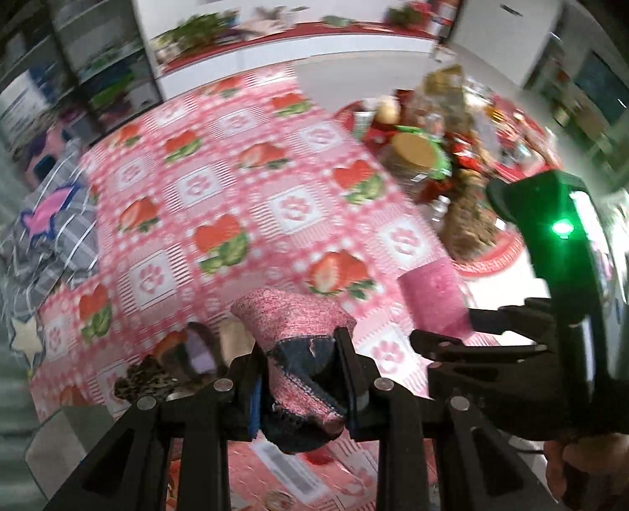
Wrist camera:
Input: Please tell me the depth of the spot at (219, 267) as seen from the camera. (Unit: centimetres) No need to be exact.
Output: 35 centimetres
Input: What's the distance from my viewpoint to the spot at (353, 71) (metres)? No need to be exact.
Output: 1.63 metres
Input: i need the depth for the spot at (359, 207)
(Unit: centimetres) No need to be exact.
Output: 41 centimetres
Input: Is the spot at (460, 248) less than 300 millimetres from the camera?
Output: No
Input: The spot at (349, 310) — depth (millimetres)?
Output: 339 millimetres
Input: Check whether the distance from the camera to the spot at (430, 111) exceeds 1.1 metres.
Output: No
